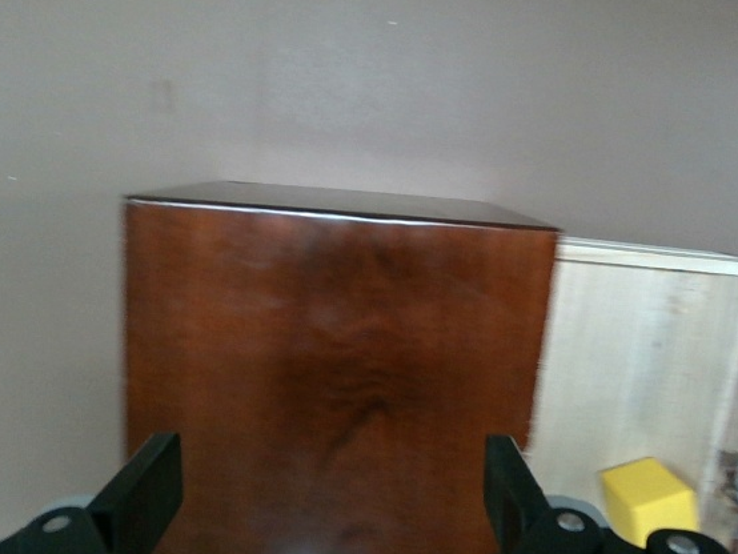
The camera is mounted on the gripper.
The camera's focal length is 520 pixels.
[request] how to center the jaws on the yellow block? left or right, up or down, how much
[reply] 0.234 m right, 0.156 m down
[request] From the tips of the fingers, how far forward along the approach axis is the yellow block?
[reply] 0.231 m
